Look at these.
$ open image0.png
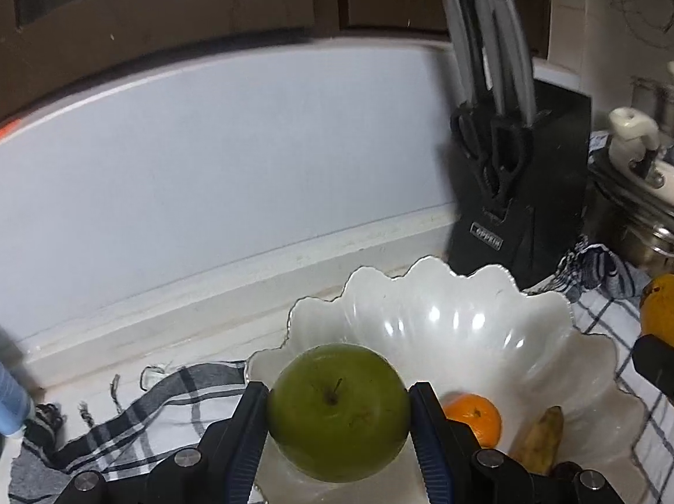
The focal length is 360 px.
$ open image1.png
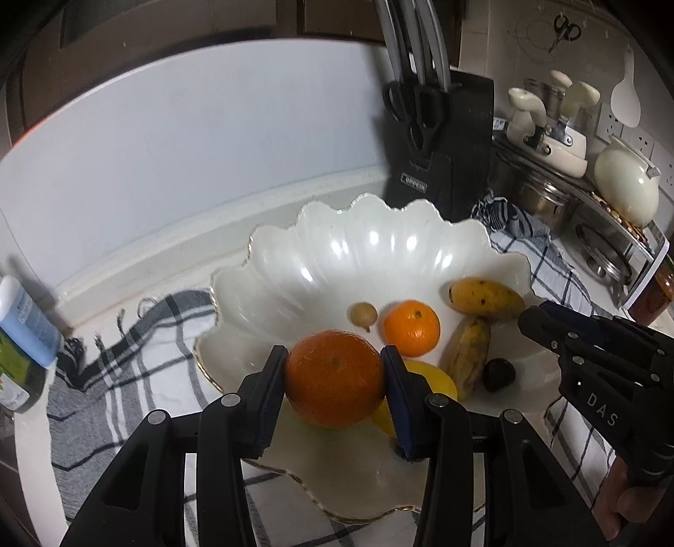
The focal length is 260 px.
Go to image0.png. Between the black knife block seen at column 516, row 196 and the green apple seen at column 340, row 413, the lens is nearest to the green apple.
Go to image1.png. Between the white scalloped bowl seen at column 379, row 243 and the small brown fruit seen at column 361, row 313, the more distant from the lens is the white scalloped bowl.
